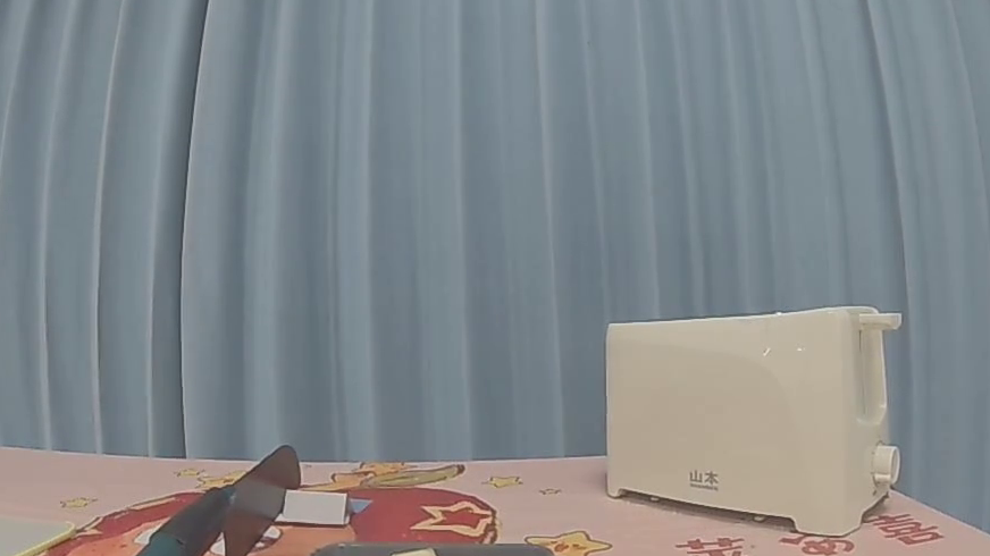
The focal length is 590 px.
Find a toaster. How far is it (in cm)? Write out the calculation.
Location: (764, 417)
Endpoints: (752, 514), (753, 315)
Apparent span = √((753 - 752)² + (514 - 315)²) = 199 px
Physical span ≈ 14.8 cm
Depth = focal length · physical span / apparent span = 590 · 14.8 / 199 = 43.9 cm
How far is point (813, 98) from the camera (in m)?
1.207
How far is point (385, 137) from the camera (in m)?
1.225
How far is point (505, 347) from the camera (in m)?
1.198
